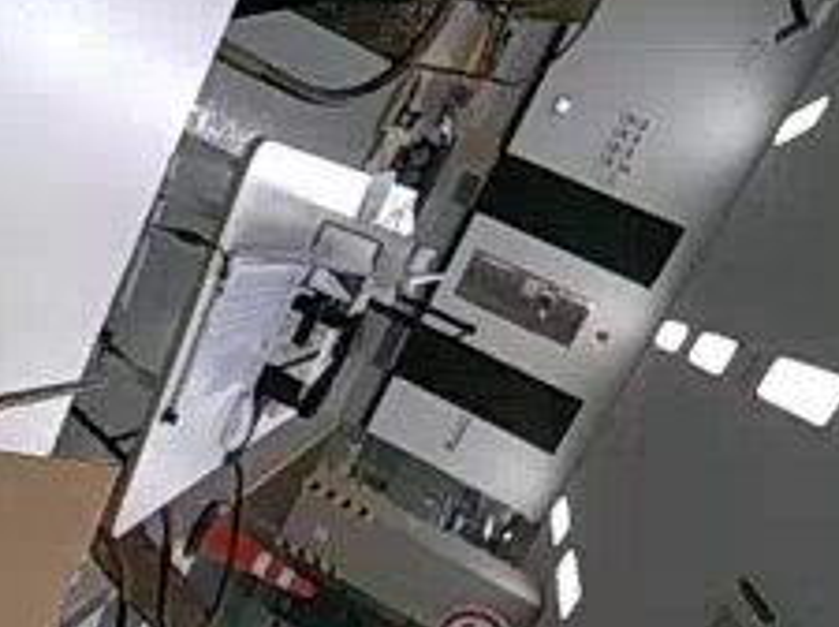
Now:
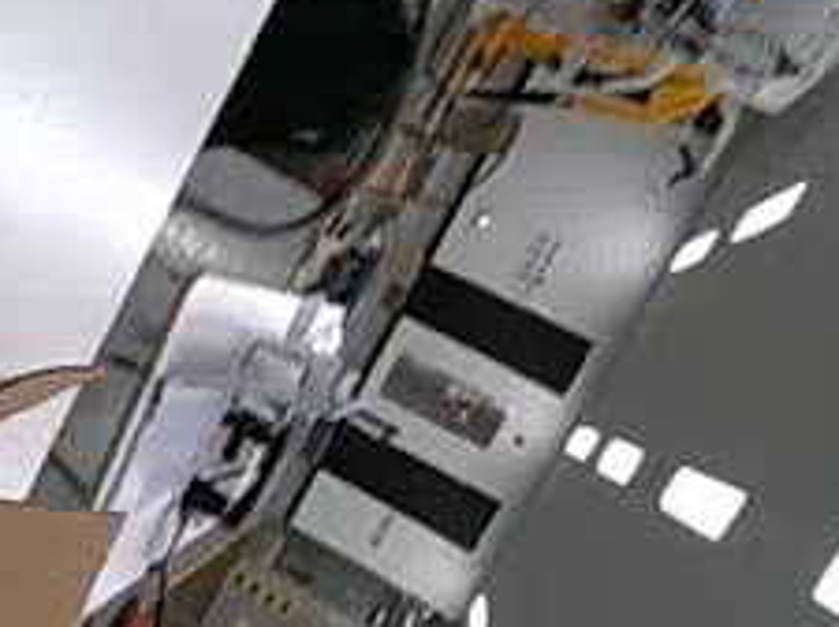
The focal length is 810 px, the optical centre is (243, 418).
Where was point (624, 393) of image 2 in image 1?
[719, 283]
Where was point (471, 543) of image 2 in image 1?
[552, 444]
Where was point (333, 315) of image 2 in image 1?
[405, 196]
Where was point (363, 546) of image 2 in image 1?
[441, 450]
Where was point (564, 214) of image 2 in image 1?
[655, 87]
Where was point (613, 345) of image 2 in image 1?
[706, 232]
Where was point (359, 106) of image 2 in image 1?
out of view
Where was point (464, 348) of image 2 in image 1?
[543, 243]
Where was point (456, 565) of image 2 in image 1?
[537, 467]
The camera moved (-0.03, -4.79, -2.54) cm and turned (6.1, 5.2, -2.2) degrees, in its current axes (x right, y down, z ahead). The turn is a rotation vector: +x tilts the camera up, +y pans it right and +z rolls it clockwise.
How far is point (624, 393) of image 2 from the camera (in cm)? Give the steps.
In image 1: (719, 283)
Lens distortion: small
With the camera's turn undone = (719, 283) rotated by (-6.1, -5.2, 2.2) degrees = (623, 391)
Parallax in y = 391 - 393 = -2 px, too small to triangulate
Depth by eye: about 819.8 cm
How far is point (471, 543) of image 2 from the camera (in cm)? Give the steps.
In image 1: (552, 444)
Lens distortion: small
With the camera's turn undone = (552, 444) rotated by (-6.1, -5.2, 2.2) degrees = (470, 539)
Parallax in y = 539 - 543 = -4 px, too small to triangulate
Depth by eye: about 963.5 cm
